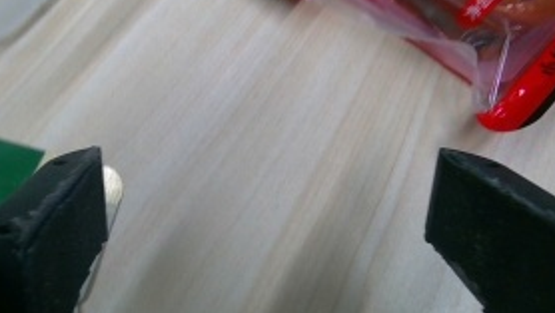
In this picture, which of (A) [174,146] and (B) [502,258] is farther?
(A) [174,146]

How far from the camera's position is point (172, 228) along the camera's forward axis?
0.127 m

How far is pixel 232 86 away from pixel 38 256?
0.319 ft

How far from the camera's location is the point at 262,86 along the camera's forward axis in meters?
0.150

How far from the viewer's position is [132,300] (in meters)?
0.117

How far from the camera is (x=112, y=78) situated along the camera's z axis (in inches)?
5.70

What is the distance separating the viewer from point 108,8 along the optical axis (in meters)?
0.157

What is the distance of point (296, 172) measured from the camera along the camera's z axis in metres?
0.139

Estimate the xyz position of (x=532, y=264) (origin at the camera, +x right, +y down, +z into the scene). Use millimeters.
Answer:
(40, 17, 73)

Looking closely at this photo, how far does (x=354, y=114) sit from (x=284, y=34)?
0.131ft

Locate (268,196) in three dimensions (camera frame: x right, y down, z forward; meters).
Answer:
(-0.003, 0.012, 0.134)

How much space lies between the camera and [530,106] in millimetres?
143

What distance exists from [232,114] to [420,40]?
71mm

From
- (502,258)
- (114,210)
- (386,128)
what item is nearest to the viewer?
(502,258)

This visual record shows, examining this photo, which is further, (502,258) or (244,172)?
(244,172)

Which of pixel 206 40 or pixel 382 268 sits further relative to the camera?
pixel 206 40

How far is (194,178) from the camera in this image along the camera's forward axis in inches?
5.27

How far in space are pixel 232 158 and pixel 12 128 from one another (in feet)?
0.239

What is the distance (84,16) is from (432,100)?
0.424 ft

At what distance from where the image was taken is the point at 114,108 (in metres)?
0.140

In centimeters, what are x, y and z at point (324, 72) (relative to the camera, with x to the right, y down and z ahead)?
(1.6, -3.0, 15.5)

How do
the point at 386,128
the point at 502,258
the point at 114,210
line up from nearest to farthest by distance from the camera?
1. the point at 502,258
2. the point at 114,210
3. the point at 386,128
